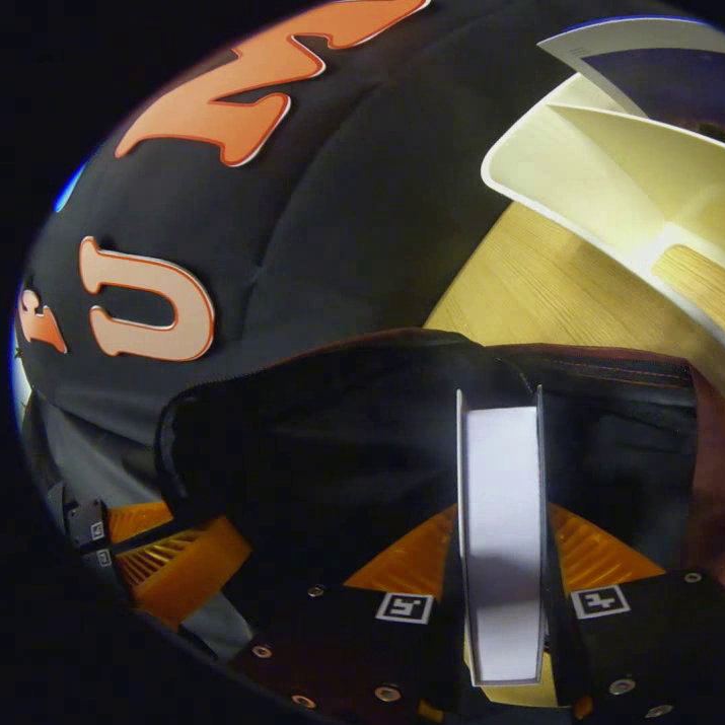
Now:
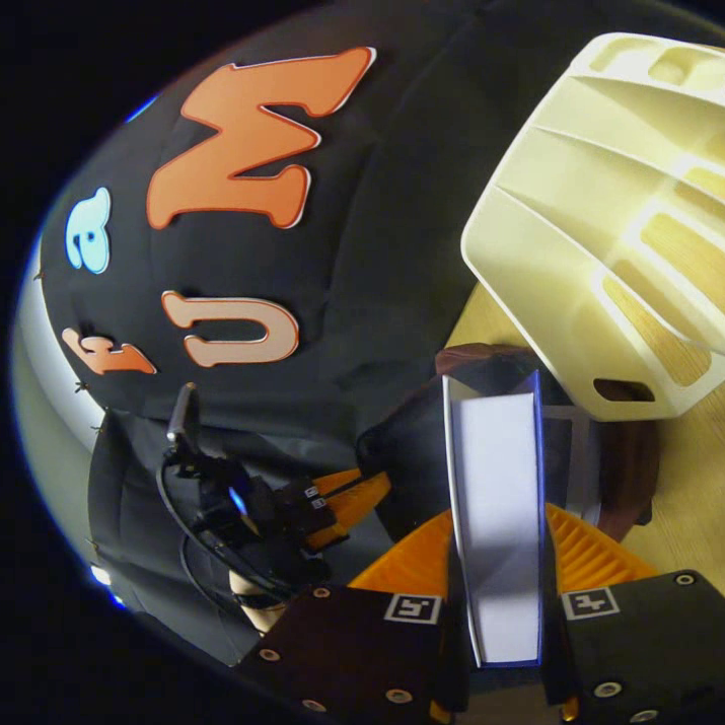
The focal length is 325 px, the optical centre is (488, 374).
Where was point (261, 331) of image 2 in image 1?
[170, 313]
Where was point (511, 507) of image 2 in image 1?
moved
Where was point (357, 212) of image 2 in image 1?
[324, 160]
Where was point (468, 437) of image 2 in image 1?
moved
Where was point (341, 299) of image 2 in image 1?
[273, 281]
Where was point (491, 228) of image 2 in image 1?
[531, 148]
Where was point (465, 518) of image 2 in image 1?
on the gripper
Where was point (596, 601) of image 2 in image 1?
on the gripper
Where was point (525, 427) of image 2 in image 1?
moved
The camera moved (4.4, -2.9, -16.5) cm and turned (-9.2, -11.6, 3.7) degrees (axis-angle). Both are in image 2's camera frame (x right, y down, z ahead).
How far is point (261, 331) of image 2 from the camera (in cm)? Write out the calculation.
Match in image 1: (170, 313)
Lens distortion: too large to triangulate
Depth ~ 52.5 cm
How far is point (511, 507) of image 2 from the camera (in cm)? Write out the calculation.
Match in image 1: it moved, so can't triangulate
Depth ~ 10.5 cm
